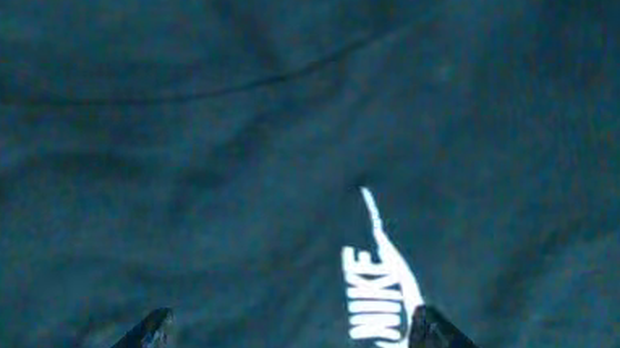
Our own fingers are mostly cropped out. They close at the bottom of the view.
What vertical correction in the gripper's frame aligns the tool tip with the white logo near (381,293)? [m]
Down by 0.03 m
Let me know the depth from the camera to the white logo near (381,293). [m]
0.15 m
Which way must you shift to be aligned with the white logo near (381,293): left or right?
Right
